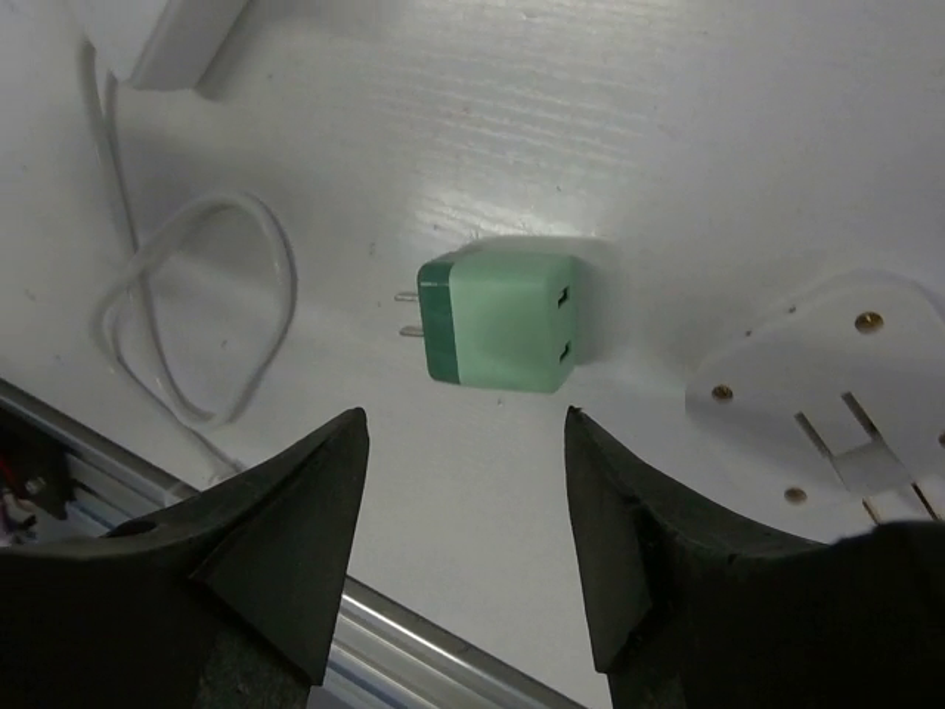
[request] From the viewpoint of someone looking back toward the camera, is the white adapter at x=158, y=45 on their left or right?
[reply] right
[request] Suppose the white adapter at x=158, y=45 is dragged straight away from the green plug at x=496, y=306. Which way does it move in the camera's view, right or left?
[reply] left
